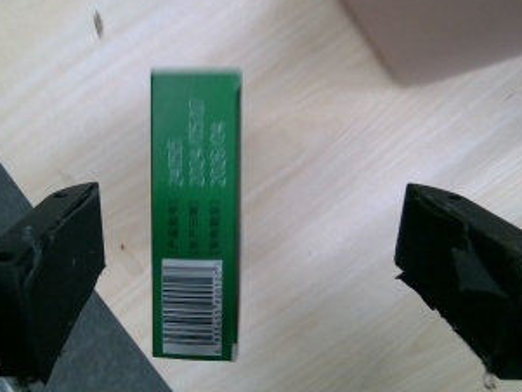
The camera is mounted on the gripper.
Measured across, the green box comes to 3 cm.
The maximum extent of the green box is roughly 9 cm.
